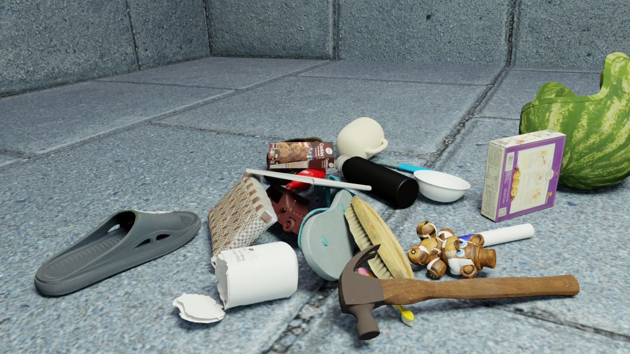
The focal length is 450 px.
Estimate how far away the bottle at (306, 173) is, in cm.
98.2
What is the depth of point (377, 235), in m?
0.659
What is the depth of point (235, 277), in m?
0.560
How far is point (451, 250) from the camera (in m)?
0.626
